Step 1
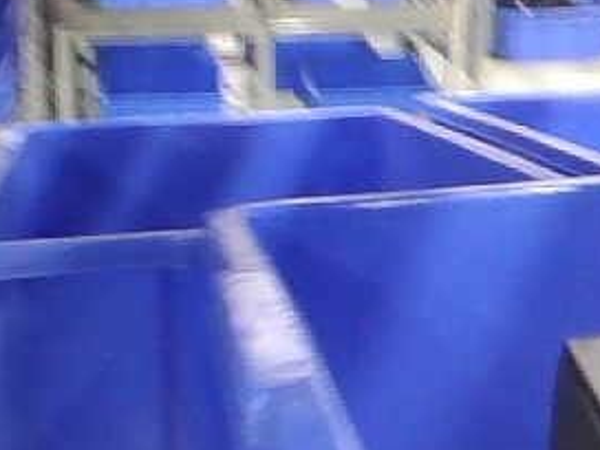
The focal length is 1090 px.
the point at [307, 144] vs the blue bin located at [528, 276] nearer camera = blue bin located at [528, 276]
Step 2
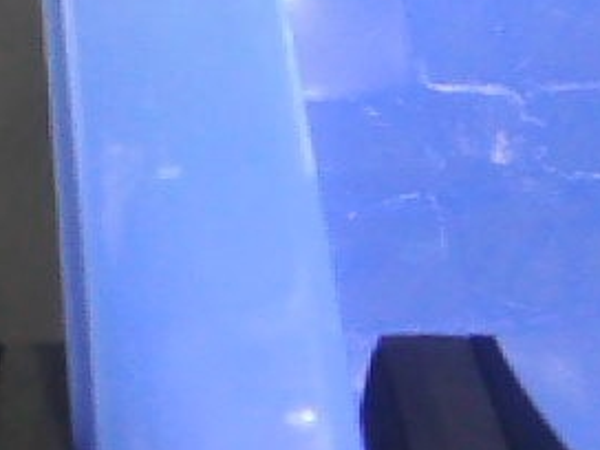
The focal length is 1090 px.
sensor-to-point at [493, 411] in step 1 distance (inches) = 21.7
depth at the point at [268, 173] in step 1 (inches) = 36.3
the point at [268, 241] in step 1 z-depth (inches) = 19.5
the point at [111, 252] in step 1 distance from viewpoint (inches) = 20.6
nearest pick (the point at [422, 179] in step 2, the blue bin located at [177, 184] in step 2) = blue bin located at [177, 184] in step 2
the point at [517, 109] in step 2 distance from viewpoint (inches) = 11.7
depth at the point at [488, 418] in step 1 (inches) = 21.7
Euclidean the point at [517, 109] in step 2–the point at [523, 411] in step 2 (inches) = 8.1
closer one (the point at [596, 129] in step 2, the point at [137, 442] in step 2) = point at [137, 442] in step 2
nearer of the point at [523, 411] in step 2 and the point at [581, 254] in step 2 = point at [523, 411] in step 2
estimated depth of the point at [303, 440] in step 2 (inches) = 3.7
